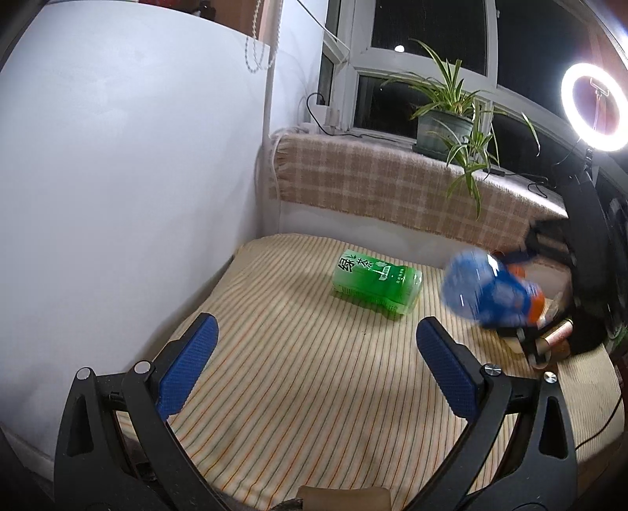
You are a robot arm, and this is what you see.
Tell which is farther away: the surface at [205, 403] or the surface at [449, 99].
surface at [449, 99]
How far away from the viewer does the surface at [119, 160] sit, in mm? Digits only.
174
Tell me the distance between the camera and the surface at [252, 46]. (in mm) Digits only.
298
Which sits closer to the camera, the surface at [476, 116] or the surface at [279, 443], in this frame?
surface at [279, 443]
